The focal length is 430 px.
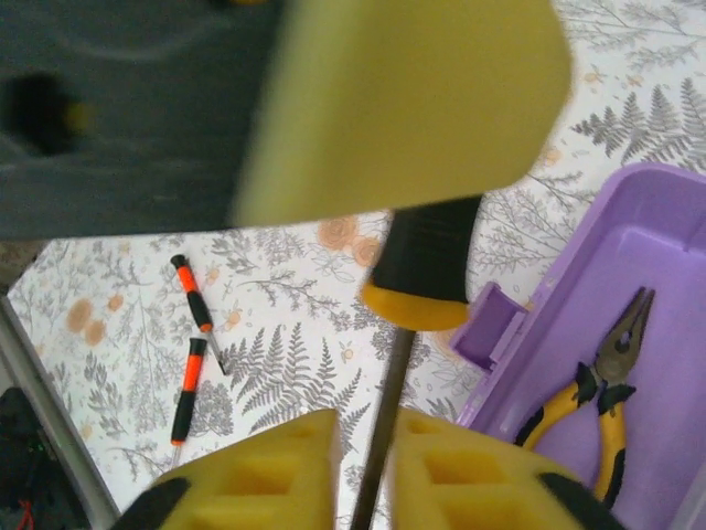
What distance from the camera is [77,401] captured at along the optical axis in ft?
1.47

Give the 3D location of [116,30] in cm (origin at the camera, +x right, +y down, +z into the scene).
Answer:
(-1.7, -1.6, 3.0)

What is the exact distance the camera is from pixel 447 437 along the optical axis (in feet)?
0.24

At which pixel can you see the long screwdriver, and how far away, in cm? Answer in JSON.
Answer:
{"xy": [425, 260], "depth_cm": 6.3}

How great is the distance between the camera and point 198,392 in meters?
0.40

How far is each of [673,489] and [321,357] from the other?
248 mm

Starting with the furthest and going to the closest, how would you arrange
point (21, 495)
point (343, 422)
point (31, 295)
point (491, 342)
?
1. point (31, 295)
2. point (21, 495)
3. point (343, 422)
4. point (491, 342)

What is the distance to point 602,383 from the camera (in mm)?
273

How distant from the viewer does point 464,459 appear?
7.1 centimetres

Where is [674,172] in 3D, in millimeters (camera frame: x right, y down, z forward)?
(181, -52, 242)

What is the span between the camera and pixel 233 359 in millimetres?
395

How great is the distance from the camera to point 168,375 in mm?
416

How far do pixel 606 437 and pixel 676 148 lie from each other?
0.714 ft

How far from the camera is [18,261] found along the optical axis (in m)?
0.63

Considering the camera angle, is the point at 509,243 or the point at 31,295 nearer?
the point at 509,243

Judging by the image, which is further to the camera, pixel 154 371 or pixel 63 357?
pixel 63 357

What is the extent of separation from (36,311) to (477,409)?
54.7cm

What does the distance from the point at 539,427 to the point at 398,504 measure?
0.24 metres
